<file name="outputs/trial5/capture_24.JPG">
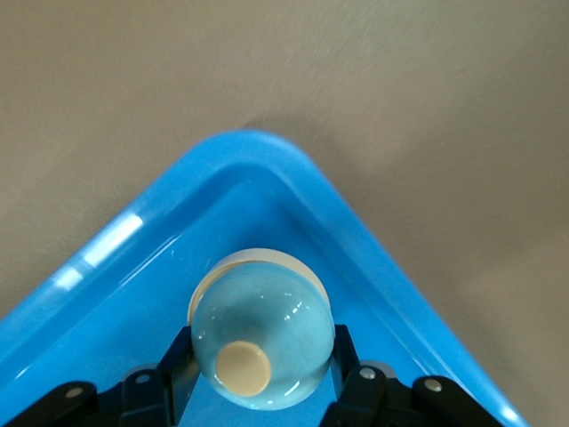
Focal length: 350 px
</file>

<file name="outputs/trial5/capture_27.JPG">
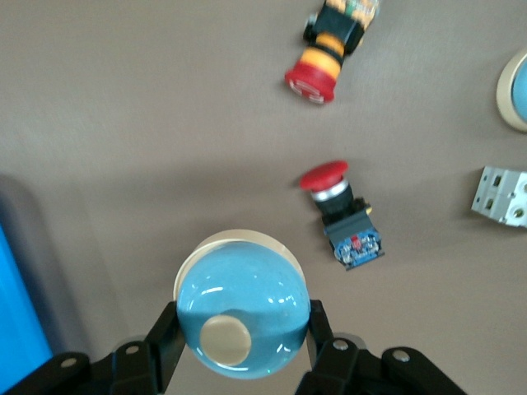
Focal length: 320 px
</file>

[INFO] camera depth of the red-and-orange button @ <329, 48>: 0.209 meters
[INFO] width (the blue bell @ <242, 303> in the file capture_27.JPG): 0.054 meters
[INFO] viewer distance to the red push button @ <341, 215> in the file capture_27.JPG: 0.234 meters
